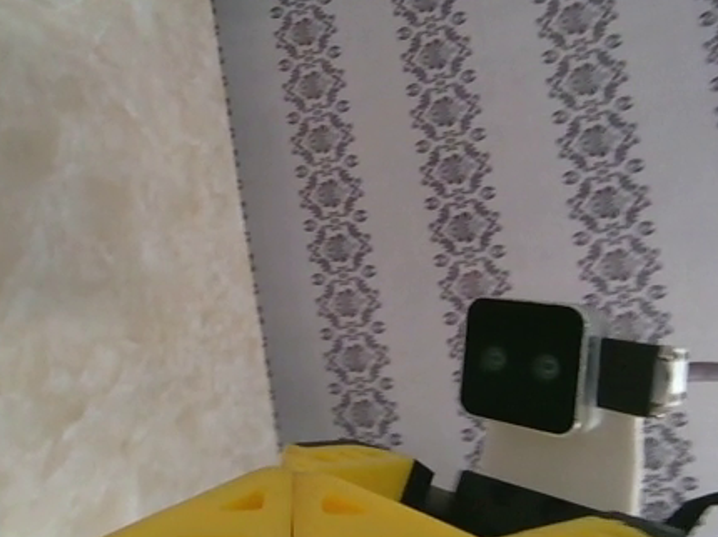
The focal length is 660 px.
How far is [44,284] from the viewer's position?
0.354m

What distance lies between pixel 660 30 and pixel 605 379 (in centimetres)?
53.3

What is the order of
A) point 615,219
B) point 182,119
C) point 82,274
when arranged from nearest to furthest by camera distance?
1. point 82,274
2. point 182,119
3. point 615,219

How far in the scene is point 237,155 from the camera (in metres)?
0.731

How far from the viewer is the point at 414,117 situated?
27.09 inches

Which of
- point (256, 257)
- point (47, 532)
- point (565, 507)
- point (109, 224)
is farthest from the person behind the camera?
point (256, 257)

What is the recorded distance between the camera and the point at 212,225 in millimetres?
581

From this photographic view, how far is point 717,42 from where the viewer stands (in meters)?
0.624

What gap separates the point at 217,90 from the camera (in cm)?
63.6

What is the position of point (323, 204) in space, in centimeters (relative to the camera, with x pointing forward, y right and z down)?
(71.2, -4.0, -7.0)

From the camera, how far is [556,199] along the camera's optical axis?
2.161 feet

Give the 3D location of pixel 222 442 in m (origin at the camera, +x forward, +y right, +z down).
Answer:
(0.537, -0.113, 0.145)

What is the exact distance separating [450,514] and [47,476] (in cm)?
23.2

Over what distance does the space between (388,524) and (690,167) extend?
64.2 cm

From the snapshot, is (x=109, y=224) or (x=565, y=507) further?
(x=109, y=224)

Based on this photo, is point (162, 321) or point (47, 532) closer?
point (47, 532)

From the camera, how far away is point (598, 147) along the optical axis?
64.9 centimetres

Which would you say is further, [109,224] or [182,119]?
[182,119]

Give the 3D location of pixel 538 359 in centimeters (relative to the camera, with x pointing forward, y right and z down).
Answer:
(21.8, 5.7, 2.9)

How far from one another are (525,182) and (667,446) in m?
0.280

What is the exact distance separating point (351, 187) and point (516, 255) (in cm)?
18.3

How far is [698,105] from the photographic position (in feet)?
2.061

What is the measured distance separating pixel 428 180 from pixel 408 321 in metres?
0.146
